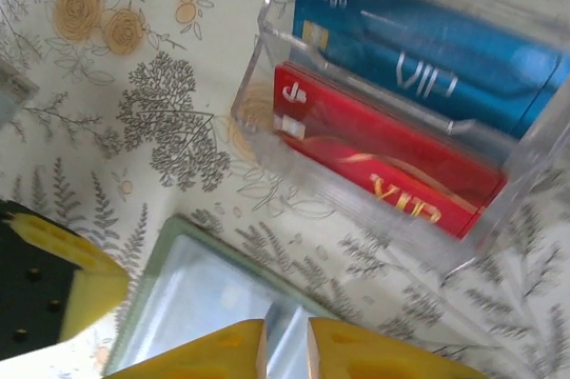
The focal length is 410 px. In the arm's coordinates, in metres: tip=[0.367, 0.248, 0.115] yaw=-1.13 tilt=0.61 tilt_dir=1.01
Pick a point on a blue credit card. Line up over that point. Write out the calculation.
Blue credit card: at (451, 61)
Where the gripper would land: (362, 273)
Offset right in the image ≈ 0.039 m
Offset up in the image ≈ 0.075 m
Image right, in the arm's axes = (cos(yaw), sin(yaw)) = (cos(-1.13), sin(-1.13)) = (0.427, -0.904)
Image up, in the arm's axes = (-sin(yaw), cos(yaw)) = (0.904, 0.427)
Move = offset right * image right + offset up * image up = 0.039 * (0.427, -0.904) + 0.075 * (0.904, 0.427) = (0.084, -0.003) m
Target = tip + move = (0.367, 0.248) + (0.084, -0.003) = (0.451, 0.245) m
Length of the move = sqrt(0.084^2 + (-0.003)^2) = 0.084 m
Lined up before the move (within 0.02 m)? 0.084 >= 0.02, so no
